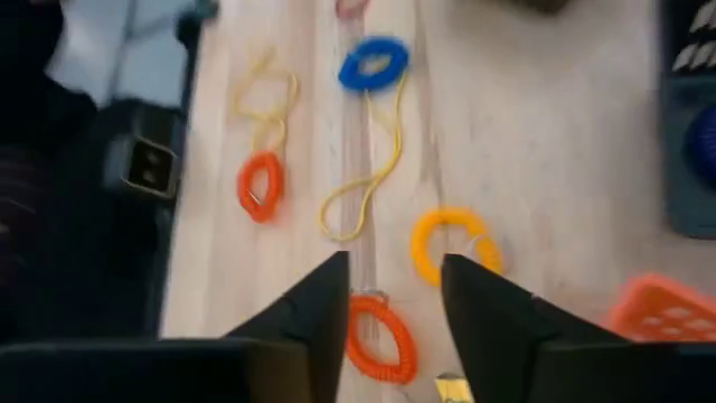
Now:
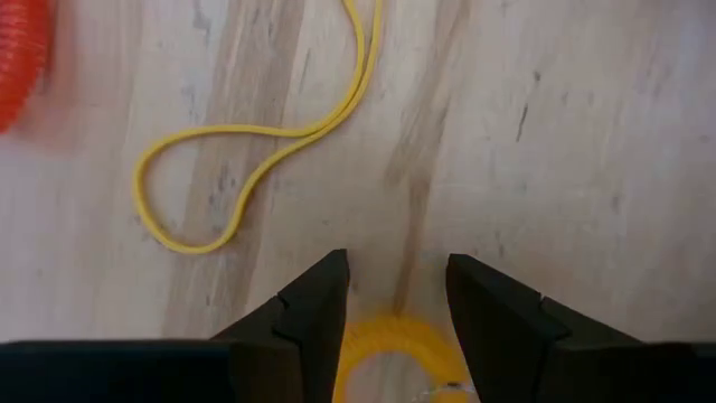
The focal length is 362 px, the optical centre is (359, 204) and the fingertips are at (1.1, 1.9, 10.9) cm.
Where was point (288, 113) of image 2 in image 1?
[372, 171]
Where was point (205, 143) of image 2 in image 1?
[344, 194]
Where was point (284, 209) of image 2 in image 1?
[381, 209]
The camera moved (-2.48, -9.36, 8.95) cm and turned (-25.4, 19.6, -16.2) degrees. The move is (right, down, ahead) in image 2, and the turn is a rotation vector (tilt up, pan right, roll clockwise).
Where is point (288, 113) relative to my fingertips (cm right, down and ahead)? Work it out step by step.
Match in image 1: (372, 171)
Lens distortion: small
With the camera's turn undone = (372, 171) rotated by (25.4, -19.6, 16.2) degrees = (273, -29)
Shift in y = -29 - 113 = -142 px
Pixels from centre = -29 - 204 = -233 px
Depth = (focal length × move down - pixels from centre × move ahead) / shift = (362 × (-9.36) - (-233) × 8.95) / (-142) = (-3388.32 - (-2085.35)) / (-142) = -1302.97 / (-142) = 9.2 cm
Right of the camera = (x - centre x) × depth / focal length = (288 - 359) × 9.2 / 362 = -1.8 cm
Down from the camera = (y - centre y) × depth / focal length = (113 - 204) × 9.2 / 362 = -2.3 cm
From the fingertips = (right, down, depth) - fingertips = (-1.8, -2.3, 9.2) - (1.1, 1.9, 10.9) = (-2.9, -4.2, -1.7) cm
Would the fingertips close on that exact spot? no
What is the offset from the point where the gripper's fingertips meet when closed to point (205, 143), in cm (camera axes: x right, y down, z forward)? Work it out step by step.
Match in image 1: (344, 194)
Lens distortion: small
With the camera's turn undone = (344, 194) rotated by (25.4, -19.6, 16.2) degrees = (232, -13)
Shift in y = -13 - 143 = -156 px
Pixels from centre = -13 - 204 = -217 px
Depth = (focal length × move down - pixels from centre × move ahead) / shift = (362 × (-9.36) - (-217) × 8.95) / (-156) = (-3388.32 - (-1942.15)) / (-156) = -1446.17 / (-156) = 9.3 cm
Right of the camera = (x - centre x) × depth / focal length = (205 - 359) × 9.3 / 362 = -4.0 cm
Down from the camera = (y - centre y) × depth / focal length = (143 - 204) × 9.3 / 362 = -1.6 cm
From the fingertips = (right, down, depth) - fingertips = (-4.0, -1.6, 9.3) - (1.1, 1.9, 10.9) = (-5.1, -3.5, -1.6) cm
Would the fingertips close on that exact spot? no
